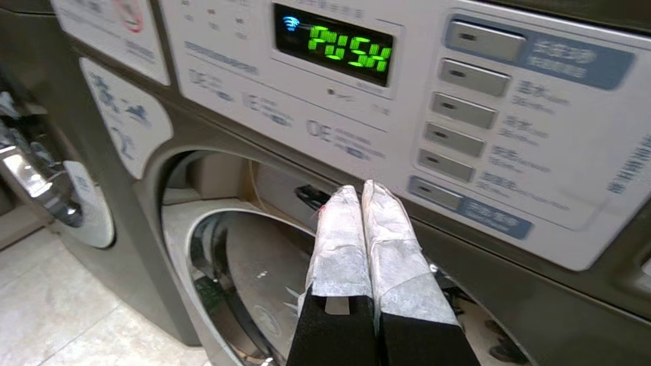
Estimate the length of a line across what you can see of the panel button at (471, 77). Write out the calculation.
Real size ≈ 2.8 cm
Opposite edges: (441, 68), (506, 87)
Size in pixels = √((506 − 441)² + (87 − 68)²) = 68 px
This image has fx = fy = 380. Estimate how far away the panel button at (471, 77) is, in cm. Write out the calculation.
Depth = focal length × real size / size in pixels = 380 × 2.8 / 68 = 15.6 cm
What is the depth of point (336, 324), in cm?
7.7
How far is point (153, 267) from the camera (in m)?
0.781
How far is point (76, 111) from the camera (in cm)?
51.9
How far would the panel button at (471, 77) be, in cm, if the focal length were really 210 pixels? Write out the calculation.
Depth = focal length × real size / size in pixels = 210 × 2.8 / 68 = 8.6 cm
